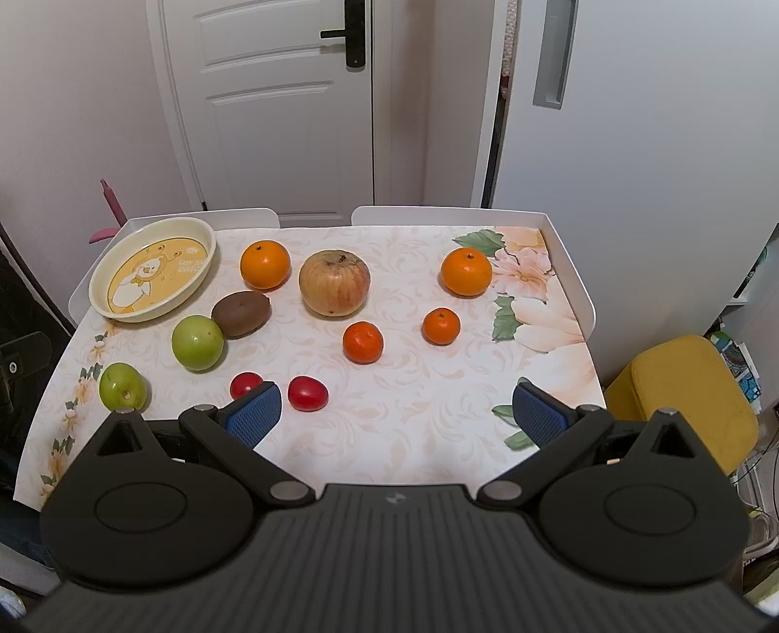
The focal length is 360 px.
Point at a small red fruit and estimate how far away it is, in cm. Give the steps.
Position in the image: (306, 394)
Edges: (308, 376), (308, 411)
Span in the image = 411 - 376 = 35 px
Real span ~ 3.1 cm
Depth = focal length * real span / span in the image = 360 * 3.1 / 35 = 31.9 cm
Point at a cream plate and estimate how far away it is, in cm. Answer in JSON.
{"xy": [155, 269], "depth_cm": 43.3}
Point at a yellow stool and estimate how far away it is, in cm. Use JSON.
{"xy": [685, 374], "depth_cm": 67.3}
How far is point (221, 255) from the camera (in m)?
0.46
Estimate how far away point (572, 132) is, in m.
0.46
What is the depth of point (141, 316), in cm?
34.7
